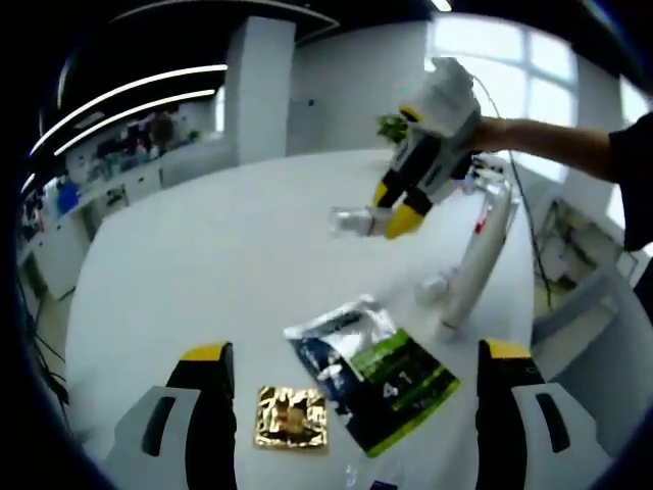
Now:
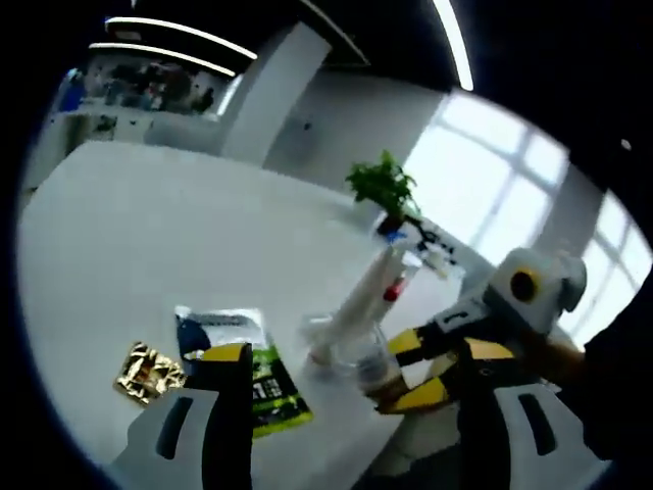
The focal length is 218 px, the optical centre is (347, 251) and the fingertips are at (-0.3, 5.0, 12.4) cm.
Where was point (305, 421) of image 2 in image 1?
[454, 389]
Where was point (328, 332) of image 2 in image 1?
[448, 291]
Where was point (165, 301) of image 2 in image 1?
[268, 331]
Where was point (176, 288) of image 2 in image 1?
[269, 313]
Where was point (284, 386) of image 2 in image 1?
[425, 363]
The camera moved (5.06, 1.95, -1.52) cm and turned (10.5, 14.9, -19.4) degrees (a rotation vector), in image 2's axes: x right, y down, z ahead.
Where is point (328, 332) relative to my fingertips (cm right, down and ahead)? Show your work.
In image 1: (448, 291)
Lens distortion: too large to triangulate
Estimated depth ≈ 19.9 cm
Right of the camera ≈ -1.9 cm
Down from the camera ≈ 7.7 cm
Offset = (right, down, depth) - fingertips = (-1.9, 7.7, 19.9) - (-0.3, 5.0, 12.4) = (-1.6, 2.7, 7.5) cm
Is that point where the fingertips would close? no
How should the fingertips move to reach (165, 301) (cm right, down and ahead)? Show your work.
In image 1: (268, 331)
Lens distortion: too large to triangulate
Estimated depth ≈ 18.4 cm
Right of the camera ≈ -21.5 cm
Down from the camera ≈ 5.9 cm
Offset = (right, down, depth) - fingertips = (-21.5, 5.9, 18.4) - (-0.3, 5.0, 12.4) = (-21.2, 0.9, 6.0) cm
Is that point where the fingertips would close? no
